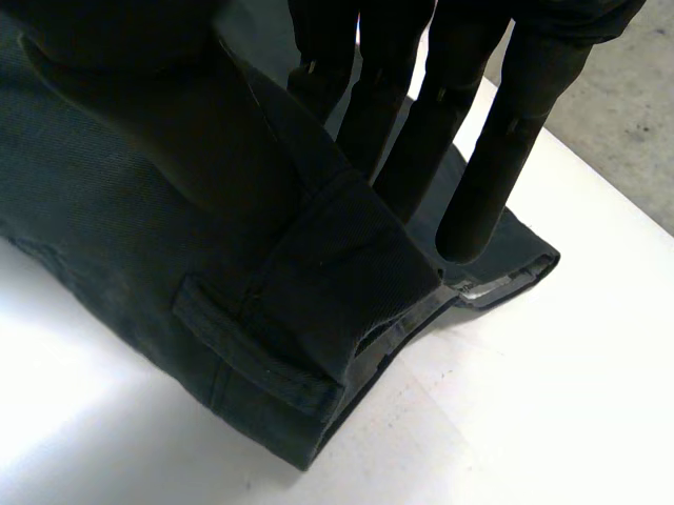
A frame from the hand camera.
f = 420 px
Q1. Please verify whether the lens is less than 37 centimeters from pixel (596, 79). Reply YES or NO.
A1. NO

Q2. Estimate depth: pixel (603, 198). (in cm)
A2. 52.1

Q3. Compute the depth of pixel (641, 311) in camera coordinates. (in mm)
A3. 365

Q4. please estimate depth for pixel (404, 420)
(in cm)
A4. 20.7

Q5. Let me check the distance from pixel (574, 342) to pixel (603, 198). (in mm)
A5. 308

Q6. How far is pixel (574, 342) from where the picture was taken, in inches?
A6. 11.8

